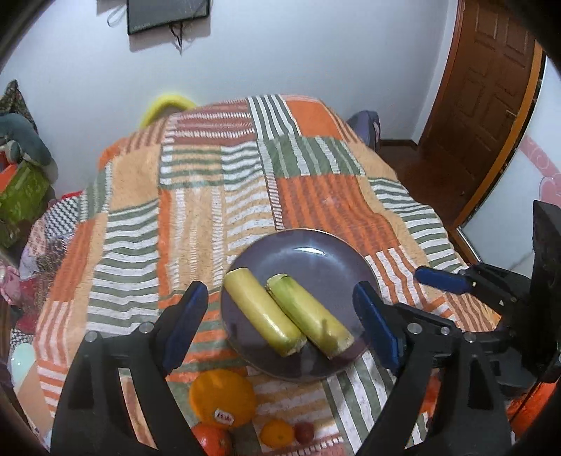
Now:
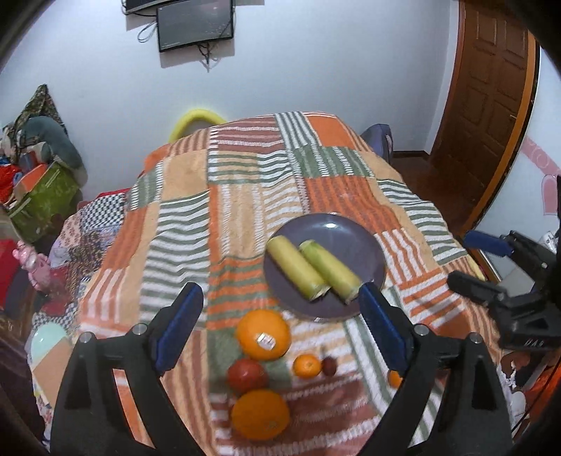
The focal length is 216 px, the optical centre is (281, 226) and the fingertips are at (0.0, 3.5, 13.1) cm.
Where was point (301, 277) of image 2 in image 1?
[269, 328]
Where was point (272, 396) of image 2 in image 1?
out of view
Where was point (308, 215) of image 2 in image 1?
[281, 232]
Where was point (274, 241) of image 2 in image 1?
[232, 277]
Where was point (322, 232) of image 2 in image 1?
[299, 258]
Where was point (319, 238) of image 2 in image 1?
[295, 268]
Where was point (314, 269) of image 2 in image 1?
[287, 317]
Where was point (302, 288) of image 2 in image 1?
[271, 342]
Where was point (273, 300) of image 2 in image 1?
[234, 351]
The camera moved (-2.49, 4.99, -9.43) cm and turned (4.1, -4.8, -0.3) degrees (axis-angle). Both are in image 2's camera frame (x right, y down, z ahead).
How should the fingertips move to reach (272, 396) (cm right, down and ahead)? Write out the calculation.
In image 1: out of view, so can't triangulate
Estimated depth ≈ 17.7 cm
Right of the camera ≈ -0.9 cm
Down from the camera ≈ 18.1 cm
Offset = (right, down, depth) - fingertips = (-0.9, 18.1, 17.7) - (0.0, 3.5, 13.1) = (-0.9, 14.6, 4.6) cm
Between the fingers? no
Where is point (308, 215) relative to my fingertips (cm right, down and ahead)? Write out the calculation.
In image 1: (281, 232)
Lens distortion: small
With the camera's turn undone = (281, 232) rotated by (-4.1, 4.8, 0.3) degrees = (299, 248)
Disparity in y = 248 - 215 = 33 px
Pixels from centre = 248 - 226 = 22 px
Depth = (focal length · move down - pixels from centre · move ahead) / disparity = (216 · 4.99 - 22 · (-9.43)) / 33 = (1077.84 - (-207.46)) / 33 = 1285.3 / 33 = 38.9 cm
Right of the camera = (x - centre x) · depth / focal length = (308 - 281) · 38.9 / 216 = 4.9 cm
Down from the camera = (y - centre y) · depth / focal length = (215 - 226) · 38.9 / 216 = -2.0 cm
Offset = (right, down, depth) - fingertips = (4.9, -2.0, 38.9) - (0.0, 3.5, 13.1) = (4.9, -5.5, 25.8) cm
Between the fingers? no
